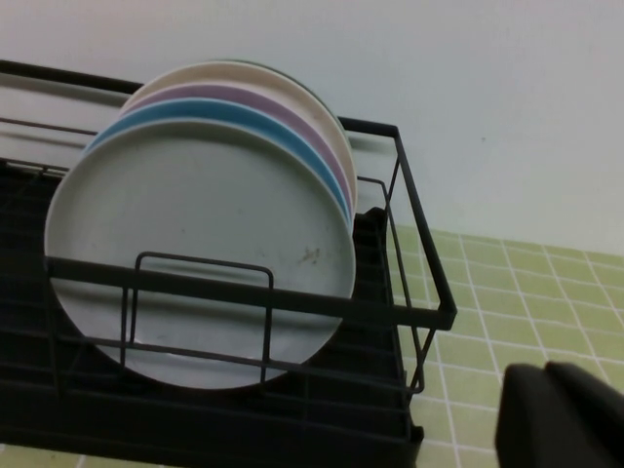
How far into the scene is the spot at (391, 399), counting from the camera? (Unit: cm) Approximately 41.0 cm.
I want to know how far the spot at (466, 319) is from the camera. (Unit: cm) Approximately 54.0 cm.
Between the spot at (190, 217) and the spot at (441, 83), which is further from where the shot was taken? The spot at (441, 83).
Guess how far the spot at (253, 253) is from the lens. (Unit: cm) Approximately 38.2 cm.
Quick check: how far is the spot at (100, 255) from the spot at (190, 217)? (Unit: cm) Approximately 6.2 cm.
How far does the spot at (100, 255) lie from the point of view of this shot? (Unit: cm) Approximately 37.4 cm.
